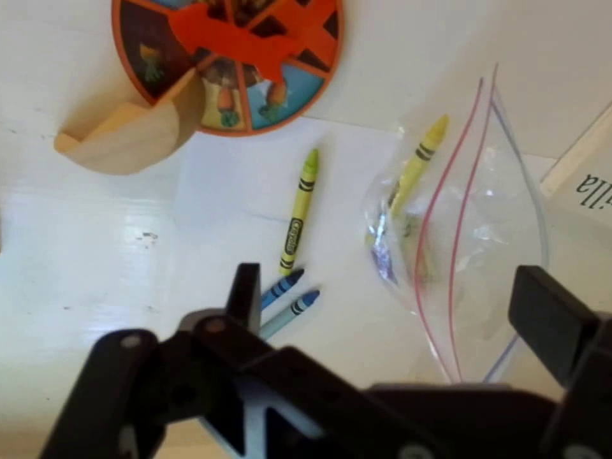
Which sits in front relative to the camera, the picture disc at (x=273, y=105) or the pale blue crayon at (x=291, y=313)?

picture disc

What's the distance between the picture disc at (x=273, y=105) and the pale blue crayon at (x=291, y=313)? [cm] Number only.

15.6

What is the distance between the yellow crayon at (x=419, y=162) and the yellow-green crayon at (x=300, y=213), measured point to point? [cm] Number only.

7.2

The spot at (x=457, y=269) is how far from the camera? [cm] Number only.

33.2

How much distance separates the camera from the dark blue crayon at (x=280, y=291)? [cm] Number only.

30.5

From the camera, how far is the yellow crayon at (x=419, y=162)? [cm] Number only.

26.4

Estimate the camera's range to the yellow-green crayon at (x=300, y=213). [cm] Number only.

26.5

